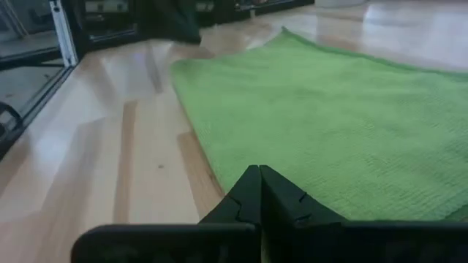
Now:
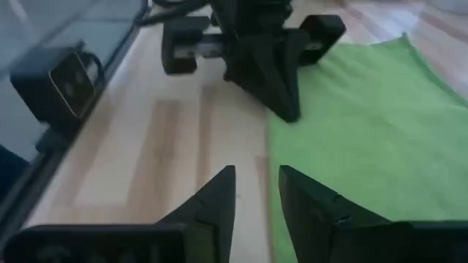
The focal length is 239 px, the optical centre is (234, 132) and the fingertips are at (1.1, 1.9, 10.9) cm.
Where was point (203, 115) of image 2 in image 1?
[125, 121]
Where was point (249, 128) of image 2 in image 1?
[169, 116]
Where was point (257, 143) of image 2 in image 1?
[177, 124]
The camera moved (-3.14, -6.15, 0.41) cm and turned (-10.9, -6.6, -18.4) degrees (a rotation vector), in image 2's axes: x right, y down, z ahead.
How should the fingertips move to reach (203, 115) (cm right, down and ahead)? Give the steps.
Same point in image 1: (125, 121)
Lens distortion: small
Corrected for the turn = (125, 121) rotated by (10.9, 6.6, 18.4) degrees = (169, 47)
Parallax in y = 47 - 115 = -68 px
Pixels from centre = 47 - 132 = -85 px
Depth = (focal length * move down - pixels from centre * move ahead) / parallax = (239 * (-6.15) - (-85) * 0.41) / (-68) = (-1469.85 - (-34.85)) / (-68) = -1435 / (-68) = 21.1 cm
Right of the camera = (x - centre x) * depth / focal length = (203 - 234) * 21.1 / 239 = -2.7 cm
Down from the camera = (y - centre y) * depth / focal length = (115 - 132) * 21.1 / 239 = -1.5 cm
From the fingertips = (right, down, depth) - fingertips = (-2.7, -1.5, 21.1) - (1.1, 1.9, 10.9) = (-3.8, -3.4, 10.2) cm
If I closed now, would that point be between the fingertips? no
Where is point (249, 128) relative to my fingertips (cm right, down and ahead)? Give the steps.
Same point in image 1: (169, 116)
Lens distortion: small
Corrected for the turn = (169, 116) rotated by (10.9, 6.6, 18.4) degrees = (211, 55)
Parallax in y = 55 - 128 = -73 px
Pixels from centre = 55 - 132 = -77 px
Depth = (focal length * move down - pixels from centre * move ahead) / parallax = (239 * (-6.15) - (-77) * 0.41) / (-73) = (-1469.85 - (-31.57)) / (-73) = -1438.28 / (-73) = 19.7 cm
Right of the camera = (x - centre x) * depth / focal length = (249 - 234) * 19.7 / 239 = 1.2 cm
Down from the camera = (y - centre y) * depth / focal length = (128 - 132) * 19.7 / 239 = -0.3 cm
From the fingertips = (right, down, depth) - fingertips = (1.2, -0.3, 19.7) - (1.1, 1.9, 10.9) = (0.1, -2.2, 8.8) cm
If I closed now, would that point be between the fingertips? no
